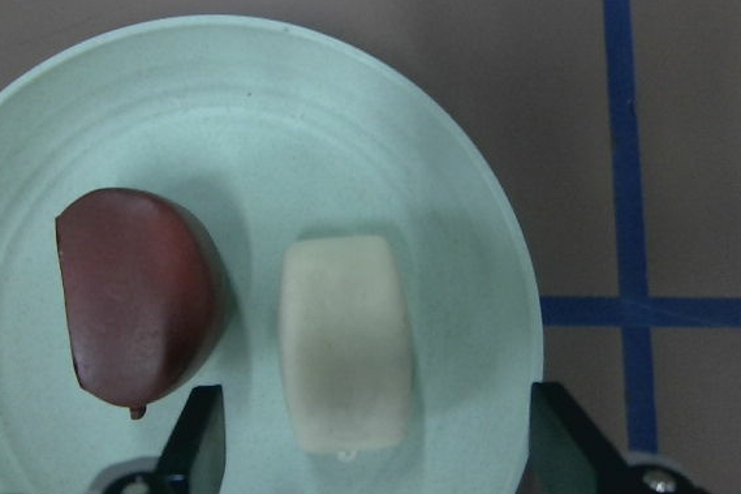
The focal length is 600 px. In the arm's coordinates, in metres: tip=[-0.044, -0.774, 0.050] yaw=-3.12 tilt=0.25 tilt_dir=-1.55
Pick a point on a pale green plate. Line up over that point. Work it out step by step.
Pale green plate: at (267, 127)
Spot straight below the gripper: (371, 400)
Offset right in the image ≈ -0.033 m
Offset up in the image ≈ 0.086 m
Image right, in the arm's axes = (cos(yaw), sin(yaw)) = (cos(-3.12), sin(-3.12)) = (-1.000, -0.022)
Image up, in the arm's axes = (-sin(yaw), cos(yaw)) = (0.022, -1.000)
Move = offset right · image right + offset up · image up = -0.033 · (-1.000, -0.022) + 0.086 · (0.022, -1.000) = (0.035, -0.085) m
Target = tip + move = (-0.044, -0.774) + (0.035, -0.085) = (-0.009, -0.859) m
Length of the move = √(0.035² + (-0.085)²) = 0.092 m
Already lined up (within 0.02 m)? 0.092 ≥ 0.02, so no
